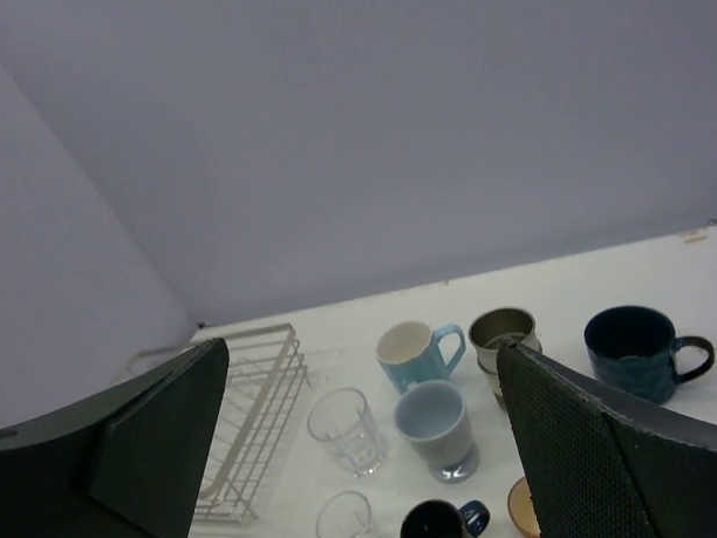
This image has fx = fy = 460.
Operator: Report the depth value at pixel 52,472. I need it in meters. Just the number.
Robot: 0.066
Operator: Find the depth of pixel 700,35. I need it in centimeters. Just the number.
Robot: 60.0
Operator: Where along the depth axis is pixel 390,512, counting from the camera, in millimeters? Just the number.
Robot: 536
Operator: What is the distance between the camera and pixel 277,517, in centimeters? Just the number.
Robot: 59.5
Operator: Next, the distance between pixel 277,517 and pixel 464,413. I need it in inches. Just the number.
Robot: 11.7
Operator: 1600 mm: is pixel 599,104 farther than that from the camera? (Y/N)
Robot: N
